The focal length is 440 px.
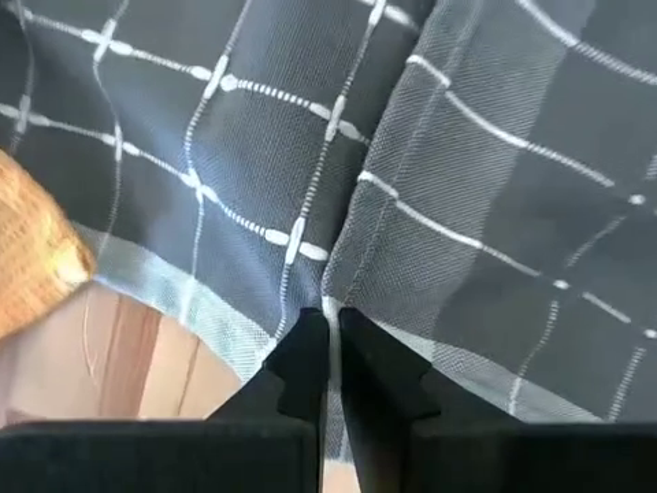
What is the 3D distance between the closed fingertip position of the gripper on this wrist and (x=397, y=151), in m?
0.051

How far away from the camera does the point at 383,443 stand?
0.225ft

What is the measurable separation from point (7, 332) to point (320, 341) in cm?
12.3

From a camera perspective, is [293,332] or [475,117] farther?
[475,117]

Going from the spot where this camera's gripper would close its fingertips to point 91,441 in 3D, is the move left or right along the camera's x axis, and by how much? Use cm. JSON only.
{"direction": "left", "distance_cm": 1.9}

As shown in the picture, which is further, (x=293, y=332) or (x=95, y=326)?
(x=95, y=326)

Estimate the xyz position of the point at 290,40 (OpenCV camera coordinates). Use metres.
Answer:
(-0.010, -0.054, 0.115)

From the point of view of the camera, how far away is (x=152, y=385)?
0.489 feet

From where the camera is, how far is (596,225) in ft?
0.455

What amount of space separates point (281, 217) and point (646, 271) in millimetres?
113

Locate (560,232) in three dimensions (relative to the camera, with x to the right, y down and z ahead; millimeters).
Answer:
(69, -4, 138)

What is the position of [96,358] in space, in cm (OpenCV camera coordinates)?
(-8.1, 3.9, 14.7)

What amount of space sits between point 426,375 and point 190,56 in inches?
3.97

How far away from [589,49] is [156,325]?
154mm

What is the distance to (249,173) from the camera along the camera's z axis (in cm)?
11.9

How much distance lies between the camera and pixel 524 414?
0.140m

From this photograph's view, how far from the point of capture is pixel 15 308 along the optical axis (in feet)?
0.459

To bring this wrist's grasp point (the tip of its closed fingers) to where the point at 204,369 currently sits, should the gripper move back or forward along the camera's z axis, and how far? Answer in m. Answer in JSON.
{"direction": "forward", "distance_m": 0.038}

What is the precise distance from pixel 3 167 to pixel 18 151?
0.014 metres

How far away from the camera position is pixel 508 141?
0.130 meters

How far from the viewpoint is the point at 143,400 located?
0.150m

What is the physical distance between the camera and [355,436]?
86mm

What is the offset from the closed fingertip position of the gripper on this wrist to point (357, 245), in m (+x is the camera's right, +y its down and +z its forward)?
(0.007, -0.020, 0.014)

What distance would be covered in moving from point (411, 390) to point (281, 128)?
7.8 centimetres
